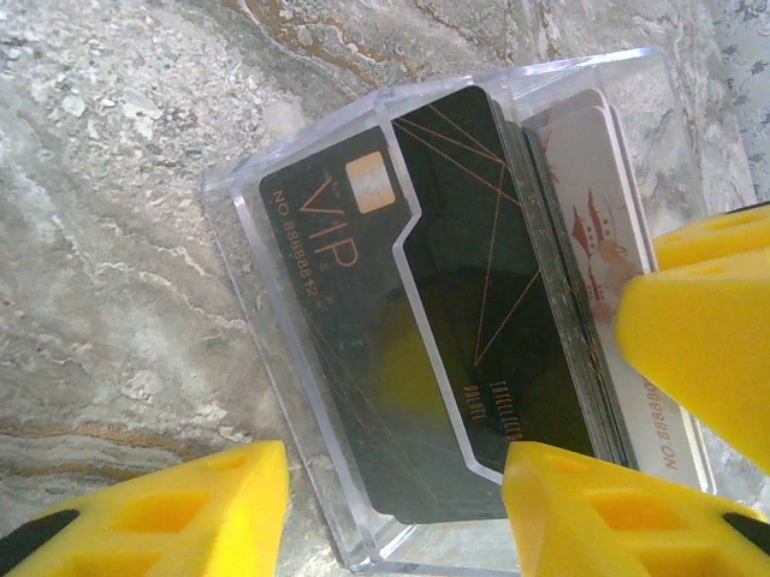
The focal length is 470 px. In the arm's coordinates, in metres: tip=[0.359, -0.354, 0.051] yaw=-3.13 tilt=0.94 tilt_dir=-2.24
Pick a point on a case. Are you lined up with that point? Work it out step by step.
Case: pixel (431, 251)
Where the gripper would land, going straight down: (313, 452)
Gap right in the picture ≈ 0.000 m
Gap up in the picture ≈ 0.042 m
Picture right, in the arm's axes = (cos(yaw), sin(yaw)) = (cos(-3.13), sin(-3.13)) = (-1.000, -0.012)
Picture up, in the arm's axes = (-sin(yaw), cos(yaw)) = (0.012, -1.000)
Move = gap right · picture right + gap up · picture up = 0.000 · (-1.000, -0.012) + 0.042 · (0.012, -1.000) = (0.001, -0.042) m
Target = tip + move = (0.359, -0.354) + (0.001, -0.042) = (0.360, -0.396) m
Length of the move = √(0.001² + (-0.042)²) = 0.042 m
Lined up (within 0.02 m)? 0.042 ≥ 0.02, so no
